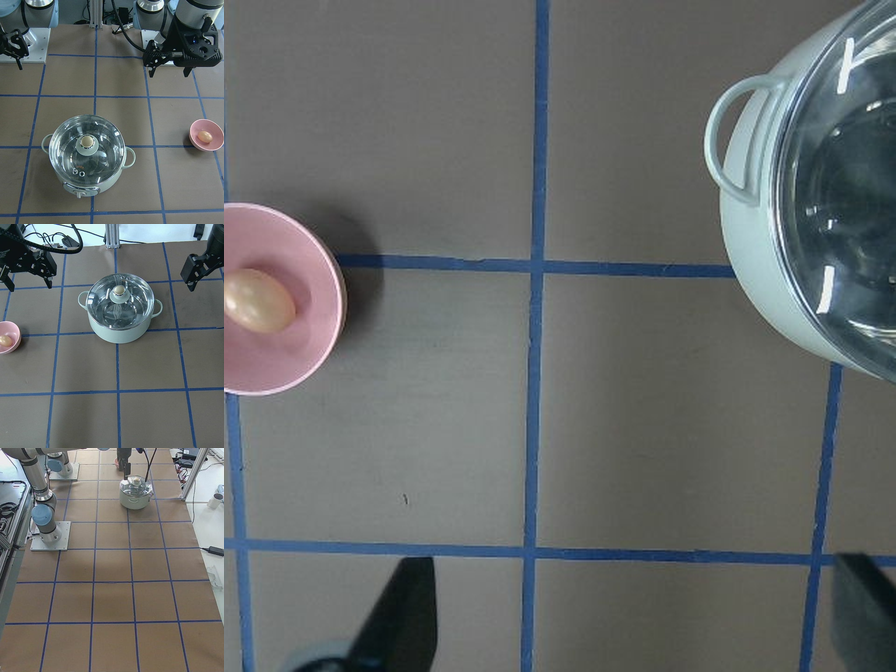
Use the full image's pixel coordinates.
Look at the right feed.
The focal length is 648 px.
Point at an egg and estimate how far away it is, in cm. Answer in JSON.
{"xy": [258, 300], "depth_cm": 47.9}
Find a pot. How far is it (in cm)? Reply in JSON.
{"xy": [754, 245], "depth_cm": 40.8}
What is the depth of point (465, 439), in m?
0.526
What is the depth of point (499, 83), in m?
0.481
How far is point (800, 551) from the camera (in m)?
0.541
